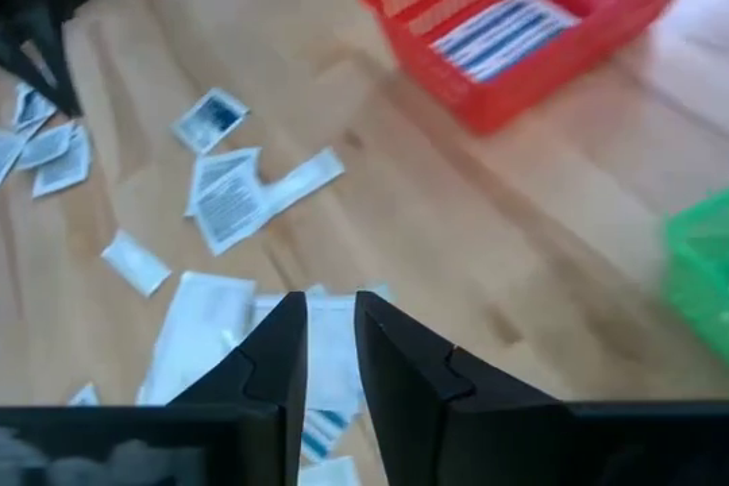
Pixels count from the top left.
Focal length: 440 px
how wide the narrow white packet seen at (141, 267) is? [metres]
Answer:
0.022 m, roughly.
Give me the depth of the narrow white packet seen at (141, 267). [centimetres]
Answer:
Roughly 29.3 cm from the viewpoint.
